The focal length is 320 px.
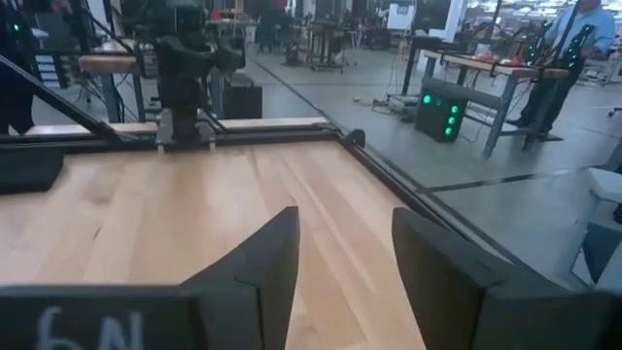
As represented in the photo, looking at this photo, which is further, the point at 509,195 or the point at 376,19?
the point at 376,19

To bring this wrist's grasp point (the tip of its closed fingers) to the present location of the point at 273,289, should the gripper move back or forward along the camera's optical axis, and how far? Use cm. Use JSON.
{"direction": "back", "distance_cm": 3.1}

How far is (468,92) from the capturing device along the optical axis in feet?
10.64

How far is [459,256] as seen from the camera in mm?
69

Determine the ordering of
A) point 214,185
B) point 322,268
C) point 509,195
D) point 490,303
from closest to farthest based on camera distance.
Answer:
1. point 490,303
2. point 322,268
3. point 214,185
4. point 509,195

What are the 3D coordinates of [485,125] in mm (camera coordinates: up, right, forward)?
(545, 1972, 3530)

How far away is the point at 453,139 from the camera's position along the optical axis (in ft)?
11.28

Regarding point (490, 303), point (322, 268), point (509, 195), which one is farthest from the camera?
point (509, 195)

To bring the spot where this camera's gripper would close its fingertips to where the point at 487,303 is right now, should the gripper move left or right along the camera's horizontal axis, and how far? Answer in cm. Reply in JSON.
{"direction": "right", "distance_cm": 1.9}

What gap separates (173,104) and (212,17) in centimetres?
20.0

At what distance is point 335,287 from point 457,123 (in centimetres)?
342.7

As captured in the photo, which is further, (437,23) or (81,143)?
(437,23)

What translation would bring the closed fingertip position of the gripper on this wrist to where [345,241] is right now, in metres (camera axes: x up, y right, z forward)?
(-0.077, 0.040, 0.341)

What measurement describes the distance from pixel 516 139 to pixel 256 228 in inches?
161.05

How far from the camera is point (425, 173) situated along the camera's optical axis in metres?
2.67

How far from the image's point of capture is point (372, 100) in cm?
470.9

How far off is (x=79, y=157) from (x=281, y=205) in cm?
42.7

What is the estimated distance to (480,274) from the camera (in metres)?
0.06

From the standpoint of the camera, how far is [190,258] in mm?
396

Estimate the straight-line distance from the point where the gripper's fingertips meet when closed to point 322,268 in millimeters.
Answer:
306

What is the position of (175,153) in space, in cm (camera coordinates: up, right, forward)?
(4.5, -28.6, 67.0)

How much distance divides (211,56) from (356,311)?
1.477ft

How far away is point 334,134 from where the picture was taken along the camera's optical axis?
0.81 metres

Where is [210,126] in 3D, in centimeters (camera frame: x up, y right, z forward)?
(11.1, -23.1, 73.4)

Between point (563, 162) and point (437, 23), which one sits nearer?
point (563, 162)

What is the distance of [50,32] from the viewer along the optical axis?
1781 millimetres

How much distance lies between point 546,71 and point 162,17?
3428mm
